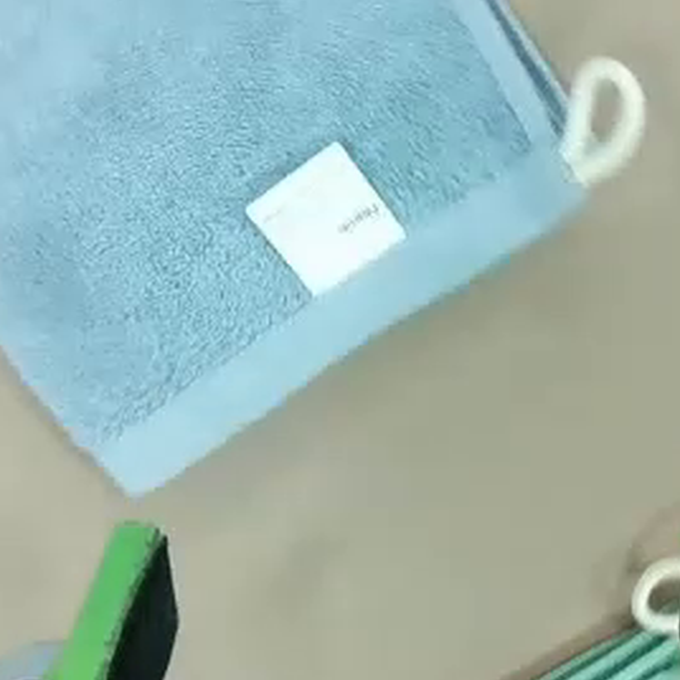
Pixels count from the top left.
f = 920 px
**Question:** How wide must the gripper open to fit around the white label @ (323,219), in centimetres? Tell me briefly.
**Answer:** The breadth of the white label @ (323,219) is about 3.1 centimetres.

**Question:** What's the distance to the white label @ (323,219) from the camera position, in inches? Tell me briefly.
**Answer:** The z-distance from the camera to the white label @ (323,219) is 10.0 inches.

